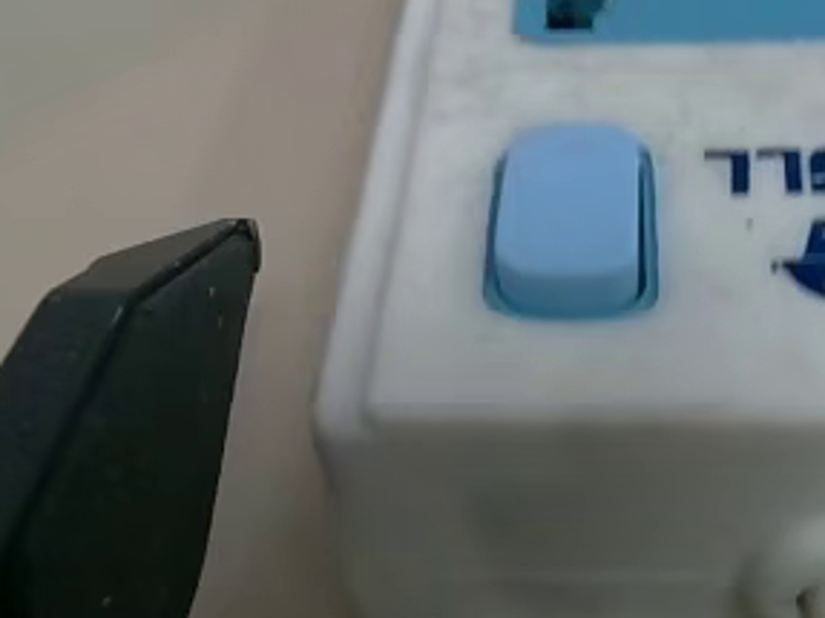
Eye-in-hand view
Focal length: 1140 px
In the real world, how wide is the light blue switch? I need it in centimetres.
Answer:
roughly 1.1 cm
Depth of the light blue switch from the viewer? I need it in centimetres.
Answer:
roughly 8.4 cm
Could you tell me how far apart the small white boxy charger at column 722, row 360 and the light blue switch at column 573, row 194 really are? I need it in centimetres.
Answer:
roughly 1.7 cm
